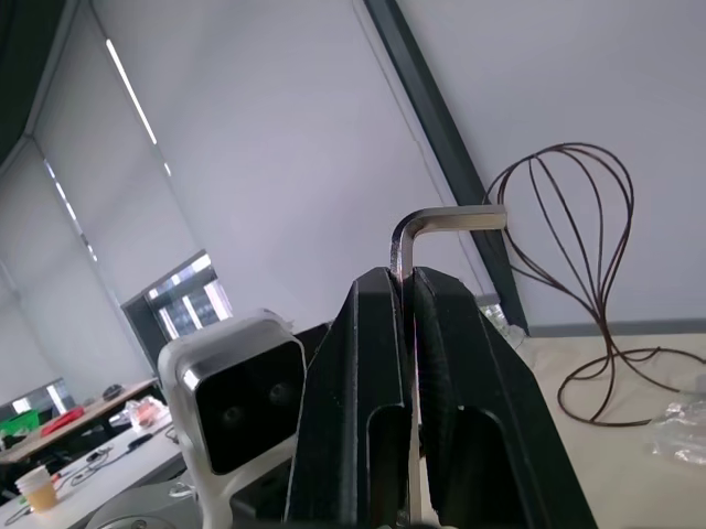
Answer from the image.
I'm checking: the surface at (x=259, y=481) further than 3in from the camera? Reply YES or NO.
Answer: YES
I want to know how far the surface at (x=319, y=365) is from the surface at (x=205, y=349).
Answer: about 3.4in
How do the surface at (x=319, y=365) and the surface at (x=199, y=355) compare, which is closer to the camera?
Answer: the surface at (x=319, y=365)
Of the two, the surface at (x=485, y=259) and the surface at (x=436, y=226), which one is farther back?
Answer: the surface at (x=485, y=259)
depth from camera for the surface at (x=205, y=349)
Answer: about 5.6in
what depth is the surface at (x=255, y=319) at
Answer: about 6.2in
